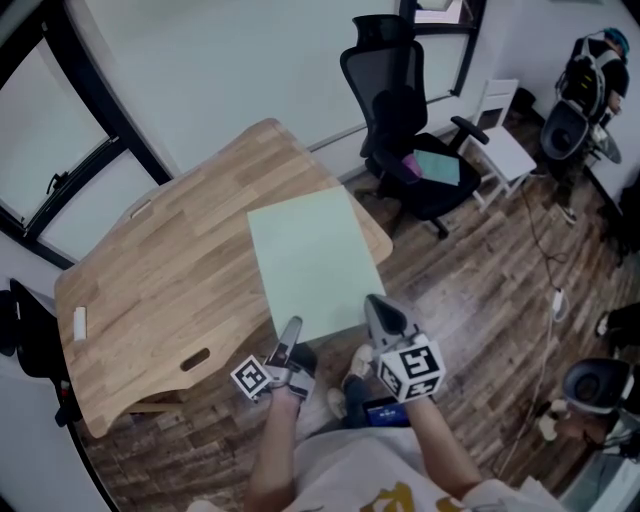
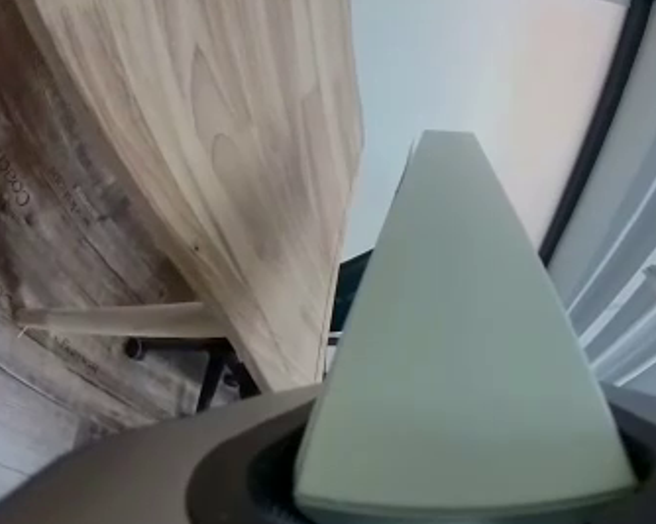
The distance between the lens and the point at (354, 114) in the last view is 68.6 cm.
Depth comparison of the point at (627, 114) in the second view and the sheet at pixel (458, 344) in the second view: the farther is the point at (627, 114) in the second view.
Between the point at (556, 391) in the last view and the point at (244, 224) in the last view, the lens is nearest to the point at (556, 391) in the last view.
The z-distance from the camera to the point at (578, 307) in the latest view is 133.3 cm.
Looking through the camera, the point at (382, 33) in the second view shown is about 84.6 cm away.
